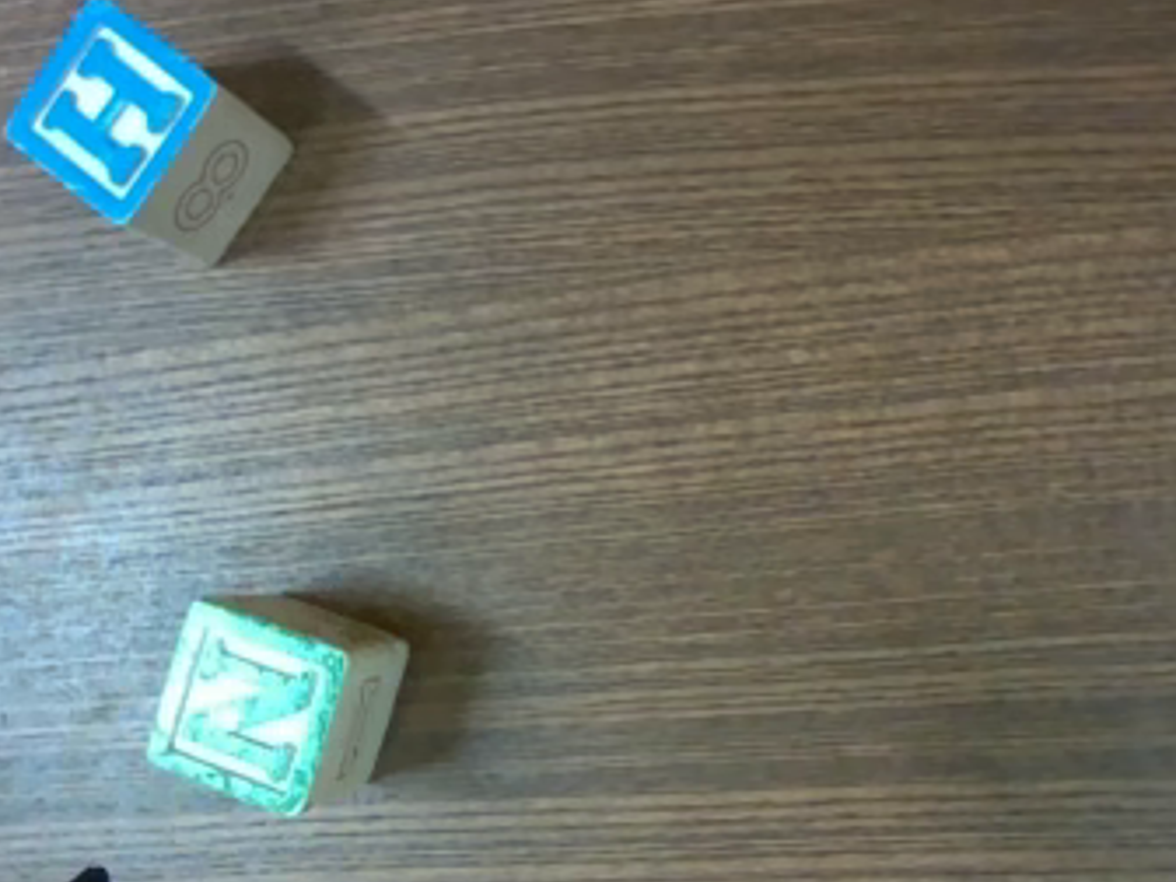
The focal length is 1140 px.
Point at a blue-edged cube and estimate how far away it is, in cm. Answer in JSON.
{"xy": [131, 124], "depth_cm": 19.1}
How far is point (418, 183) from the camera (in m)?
0.217
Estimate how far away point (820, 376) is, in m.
0.207
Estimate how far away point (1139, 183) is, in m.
0.201
